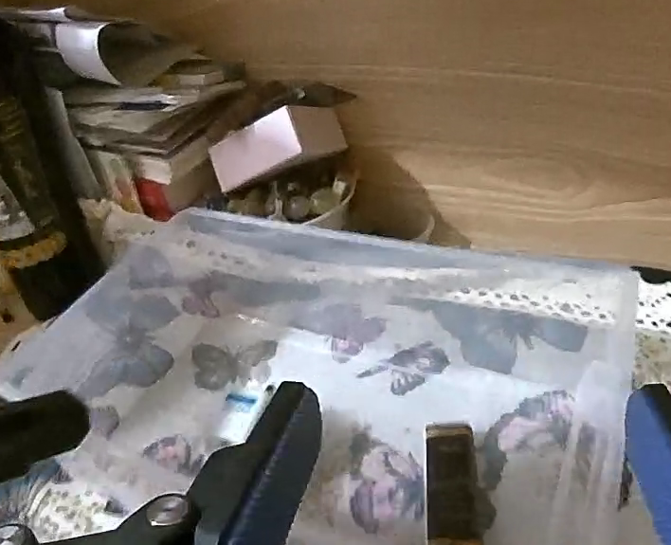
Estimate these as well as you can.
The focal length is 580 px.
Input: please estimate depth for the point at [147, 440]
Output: 29.8 centimeters.
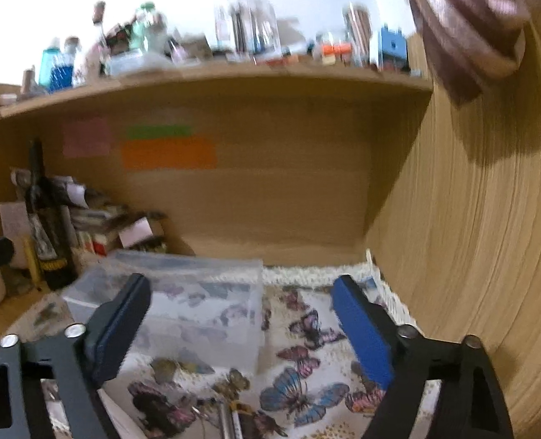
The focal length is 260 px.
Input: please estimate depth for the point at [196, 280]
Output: 45.8 centimeters.
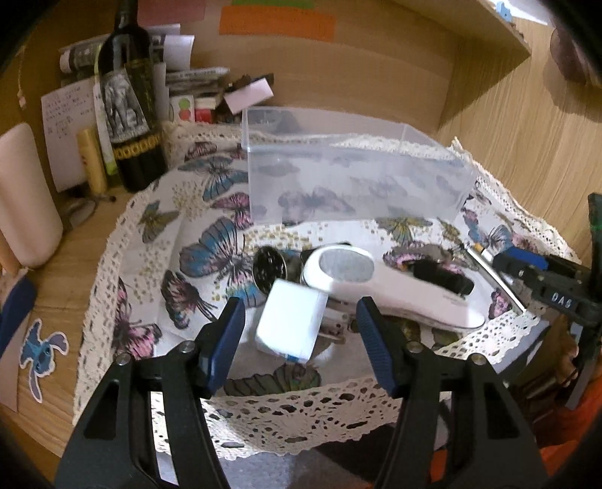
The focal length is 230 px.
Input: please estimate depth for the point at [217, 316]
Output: 13.4 centimeters.
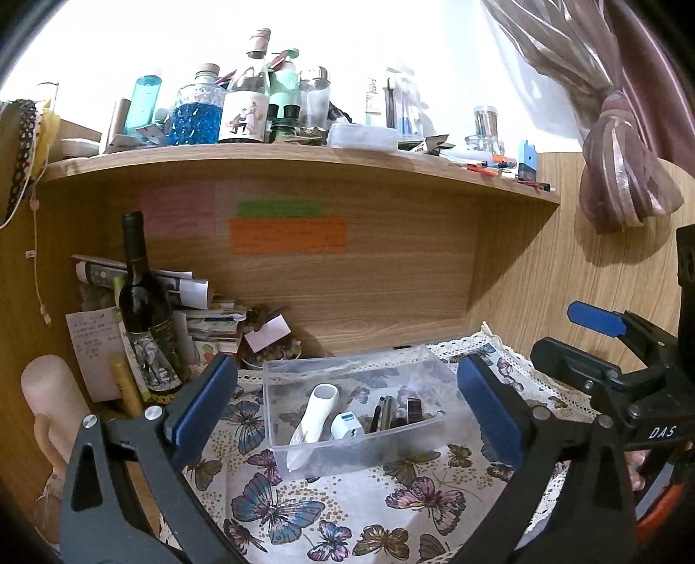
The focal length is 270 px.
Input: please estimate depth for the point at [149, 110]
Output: 23.2 centimeters.
